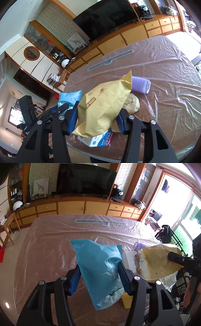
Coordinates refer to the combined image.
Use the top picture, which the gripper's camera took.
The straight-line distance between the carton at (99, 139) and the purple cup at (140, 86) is 6.1 inches.
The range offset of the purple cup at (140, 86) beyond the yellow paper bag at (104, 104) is 3.4 inches.
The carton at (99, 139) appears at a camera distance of 5.3 inches.
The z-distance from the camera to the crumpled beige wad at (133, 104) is 6.5 inches.
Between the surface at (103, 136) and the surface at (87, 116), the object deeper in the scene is the surface at (103, 136).
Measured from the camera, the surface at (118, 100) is 3.1 inches away.
